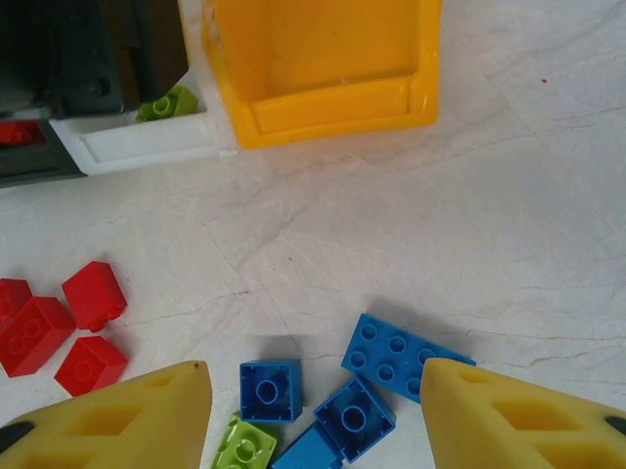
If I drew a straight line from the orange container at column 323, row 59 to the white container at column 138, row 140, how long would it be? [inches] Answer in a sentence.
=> The orange container at column 323, row 59 and the white container at column 138, row 140 sit about 5 inches from each other.
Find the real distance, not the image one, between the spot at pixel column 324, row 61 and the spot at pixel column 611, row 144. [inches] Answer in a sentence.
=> The vector from the spot at pixel column 324, row 61 to the spot at pixel column 611, row 144 has a length of 7 inches.
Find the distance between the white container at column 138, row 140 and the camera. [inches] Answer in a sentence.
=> The estimated depth of the white container at column 138, row 140 from the camera is 9 inches.
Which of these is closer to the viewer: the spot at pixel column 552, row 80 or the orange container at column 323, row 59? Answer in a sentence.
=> Between the spot at pixel column 552, row 80 and the orange container at column 323, row 59, the one that comes first in depth is the spot at pixel column 552, row 80.
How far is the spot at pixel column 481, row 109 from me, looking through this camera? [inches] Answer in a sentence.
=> The estimated depth of the spot at pixel column 481, row 109 from the camera is 9 inches.
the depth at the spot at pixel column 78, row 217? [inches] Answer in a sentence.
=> The image puts the spot at pixel column 78, row 217 at a depth of 12 inches.
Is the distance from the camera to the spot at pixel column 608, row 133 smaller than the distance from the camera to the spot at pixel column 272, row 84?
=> Yes
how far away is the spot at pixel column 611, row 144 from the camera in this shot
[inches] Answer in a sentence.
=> The camera sees the spot at pixel column 611, row 144 at a depth of 8 inches.
